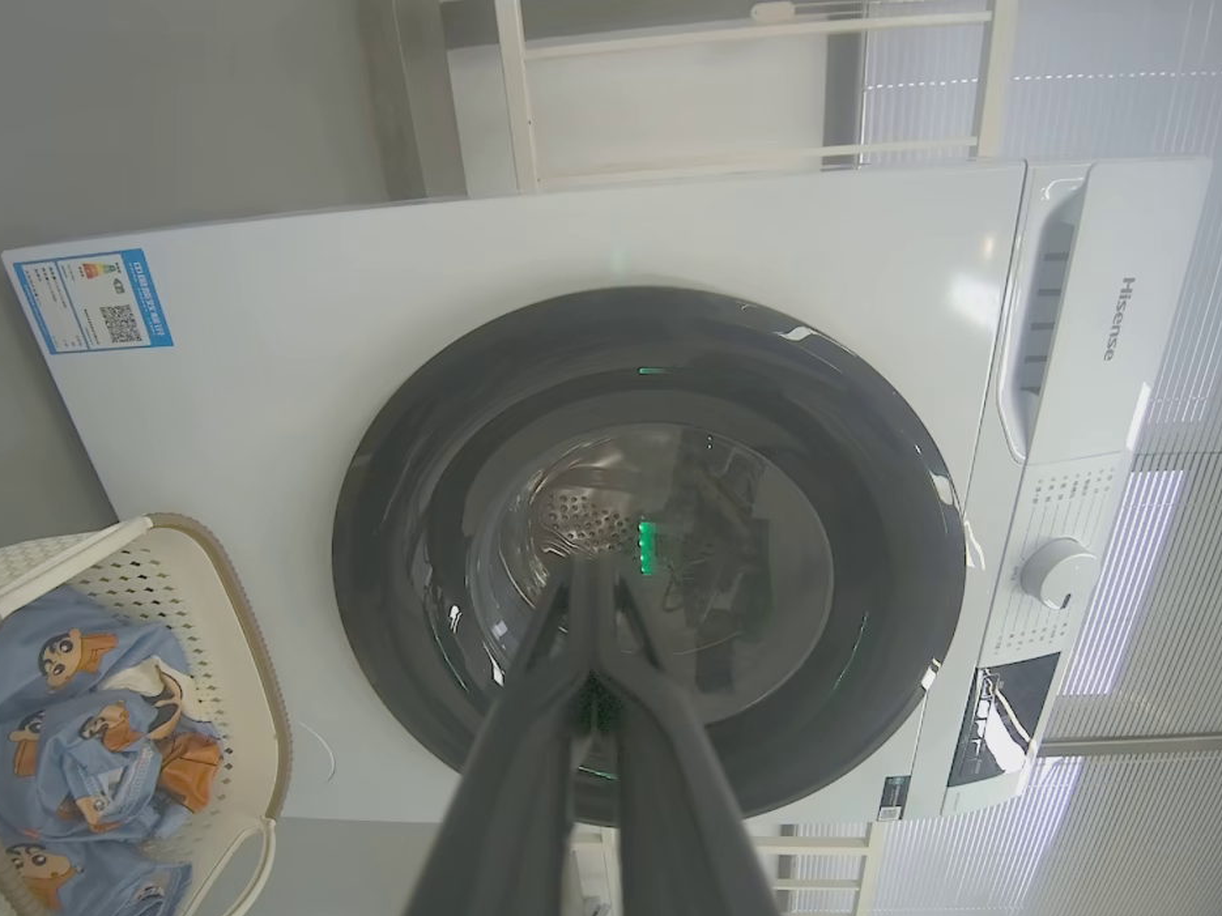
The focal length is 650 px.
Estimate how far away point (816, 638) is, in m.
0.51
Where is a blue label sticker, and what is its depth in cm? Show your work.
Pixel: (90, 292)
Edge pixels: (87, 255), (98, 349)
Size in pixels = √((98 - 87)² + (349 - 255)²) = 95 px
Actual size ≈ 6.4 cm
Depth = focal length × actual size / size in pixels = 650 × 6.4 / 95 = 43.8 cm
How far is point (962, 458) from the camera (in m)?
0.44
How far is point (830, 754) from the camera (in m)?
0.52
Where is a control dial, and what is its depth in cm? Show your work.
Pixel: (1060, 570)
Edge pixels: (1035, 598), (1085, 548)
Size in pixels = √((1085 - 1035)² + (598 - 548)²) = 71 px
Actual size ≈ 4.9 cm
Depth = focal length × actual size / size in pixels = 650 × 4.9 / 71 = 44.9 cm
